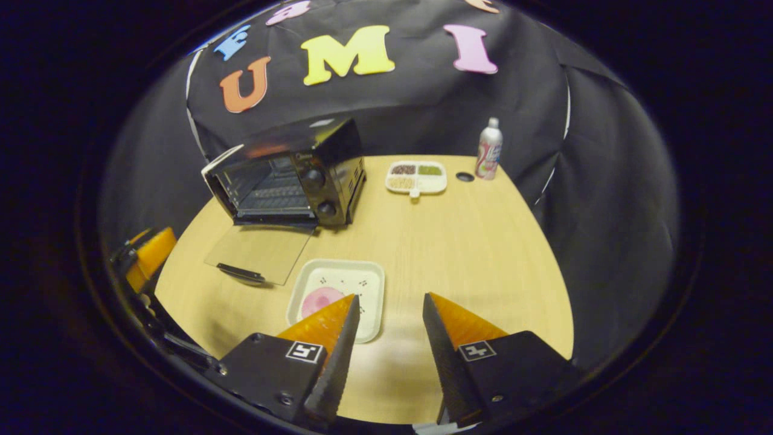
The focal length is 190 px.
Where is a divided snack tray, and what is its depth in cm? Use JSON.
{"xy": [416, 177], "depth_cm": 49.0}
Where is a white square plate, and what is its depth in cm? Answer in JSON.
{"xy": [362, 284], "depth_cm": 29.3}
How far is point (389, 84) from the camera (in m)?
0.516
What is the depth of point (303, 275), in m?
0.304
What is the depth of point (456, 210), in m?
0.405
